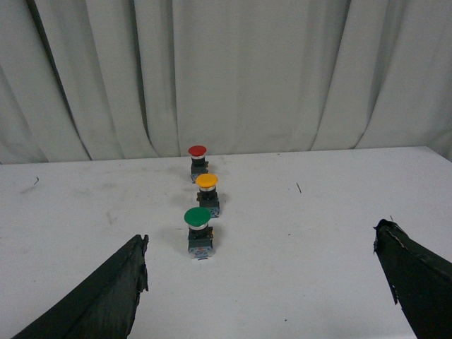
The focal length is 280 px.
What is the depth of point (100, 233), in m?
0.48
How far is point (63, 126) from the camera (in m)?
0.64
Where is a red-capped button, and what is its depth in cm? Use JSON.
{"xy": [196, 151], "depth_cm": 58.2}
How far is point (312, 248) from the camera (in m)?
0.45
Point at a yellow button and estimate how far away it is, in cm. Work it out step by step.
Position in the image: (207, 180)
Edges: (195, 181), (217, 181)
Span in the image = 217 - 195 = 22 px
Real span ≈ 3.6 cm
Distance from the camera = focal length * real span / span in the image = 280 * 3.6 / 22 = 45.8 cm
